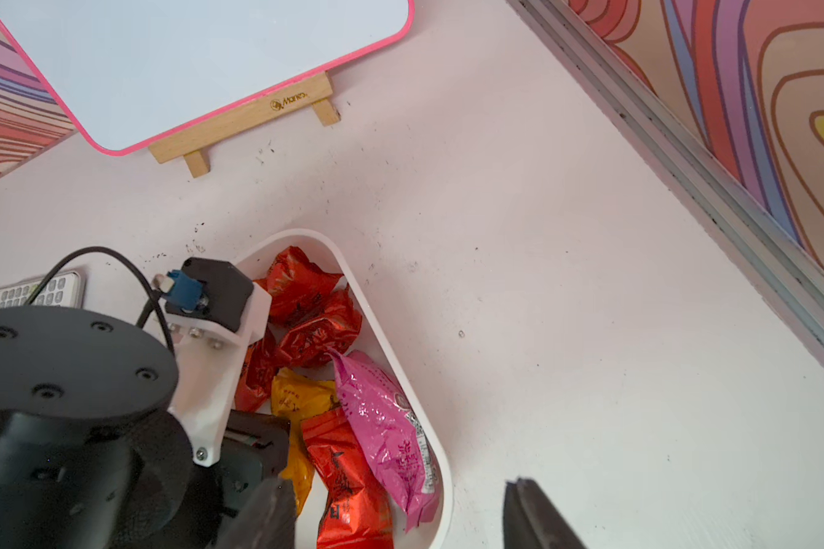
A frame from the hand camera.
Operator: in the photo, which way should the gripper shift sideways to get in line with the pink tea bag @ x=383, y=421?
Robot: left
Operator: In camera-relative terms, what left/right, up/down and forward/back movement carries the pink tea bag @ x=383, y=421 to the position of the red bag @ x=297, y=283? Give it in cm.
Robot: left: 7.5 centimetres, up: 9.1 centimetres, forward: 4.8 centimetres
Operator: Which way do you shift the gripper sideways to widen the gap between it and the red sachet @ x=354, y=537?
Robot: right
